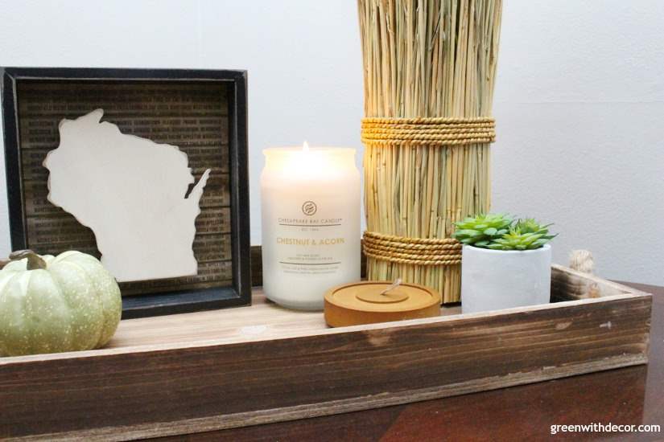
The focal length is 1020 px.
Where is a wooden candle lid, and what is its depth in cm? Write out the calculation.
Pixel: (378, 303)
Opposite edges: (325, 306), (439, 300)
Size in the image = sqrt((439 - 325)^2 + (306 - 300)^2) = 114 px
Actual size: about 9.9 cm
Depth = focal length * actual size / size in the image = 1020 * 9.9 / 114 = 88.6 cm
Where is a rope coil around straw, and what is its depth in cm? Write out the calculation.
Pixel: (428, 131)
Opposite edges: (362, 131), (494, 131)
Size in the image = 494 - 362 = 132 px
Actual size: about 12.3 cm
Depth = focal length * actual size / size in the image = 1020 * 12.3 / 132 = 95.0 cm
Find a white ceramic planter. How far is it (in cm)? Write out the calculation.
Pixel: (505, 278)
Opposite edges: (461, 284), (550, 272)
Size in the image = sqrt((550 - 461)^2 + (284 - 272)^2) = 90 px
Actual size: about 7.8 cm
Depth = focal length * actual size / size in the image = 1020 * 7.8 / 90 = 88.4 cm
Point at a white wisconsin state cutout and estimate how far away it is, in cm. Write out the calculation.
Pixel: (127, 198)
Opposite edges: (61, 122), (193, 273)
Size in the image = sqrt((193 - 61)^2 + (273 - 122)^2) = 201 px
Actual size: about 18.3 cm
Depth = focal length * actual size / size in the image = 1020 * 18.3 / 201 = 92.9 cm
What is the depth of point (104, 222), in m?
0.93
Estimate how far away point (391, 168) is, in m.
0.97
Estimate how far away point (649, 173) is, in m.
1.24
